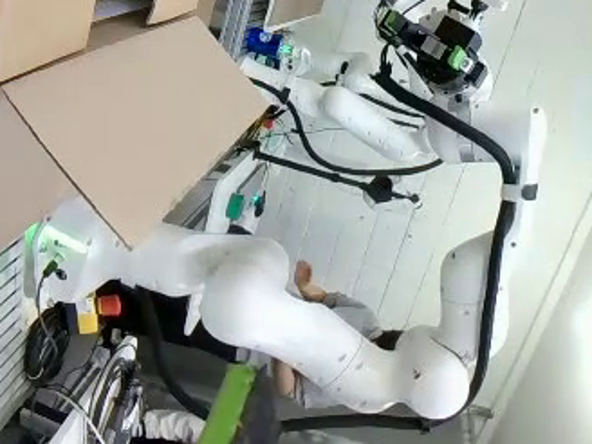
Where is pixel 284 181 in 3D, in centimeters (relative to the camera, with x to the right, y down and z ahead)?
(-6.5, -21.4, 347.9)

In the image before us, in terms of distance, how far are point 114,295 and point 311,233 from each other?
244.5 cm

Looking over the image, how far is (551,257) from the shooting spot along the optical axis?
10.978ft

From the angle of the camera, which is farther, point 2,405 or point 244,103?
point 2,405

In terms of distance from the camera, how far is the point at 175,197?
1.399 feet

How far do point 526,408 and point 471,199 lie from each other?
1249mm

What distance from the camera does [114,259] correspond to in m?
0.99

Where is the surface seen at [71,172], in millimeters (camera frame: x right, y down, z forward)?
(-128, -26, 356)

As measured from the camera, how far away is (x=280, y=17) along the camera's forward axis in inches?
81.40

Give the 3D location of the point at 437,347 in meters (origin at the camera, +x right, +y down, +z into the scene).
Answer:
(0.215, 0.196, 0.986)

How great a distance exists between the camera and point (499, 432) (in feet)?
12.27

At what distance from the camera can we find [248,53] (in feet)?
6.65

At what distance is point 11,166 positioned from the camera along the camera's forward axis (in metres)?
0.58

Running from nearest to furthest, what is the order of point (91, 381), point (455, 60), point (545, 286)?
point (455, 60) → point (91, 381) → point (545, 286)

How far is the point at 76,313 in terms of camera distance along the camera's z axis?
111.9cm

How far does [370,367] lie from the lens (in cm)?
98.7

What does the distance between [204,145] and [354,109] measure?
1470 millimetres

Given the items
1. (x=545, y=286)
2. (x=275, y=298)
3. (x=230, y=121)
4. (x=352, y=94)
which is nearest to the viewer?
(x=230, y=121)

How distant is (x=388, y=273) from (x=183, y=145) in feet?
10.35

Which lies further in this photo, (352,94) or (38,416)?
(352,94)

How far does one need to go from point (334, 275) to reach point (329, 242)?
0.20 meters

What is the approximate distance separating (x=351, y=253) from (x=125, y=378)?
2318 millimetres

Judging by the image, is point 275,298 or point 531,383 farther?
point 531,383
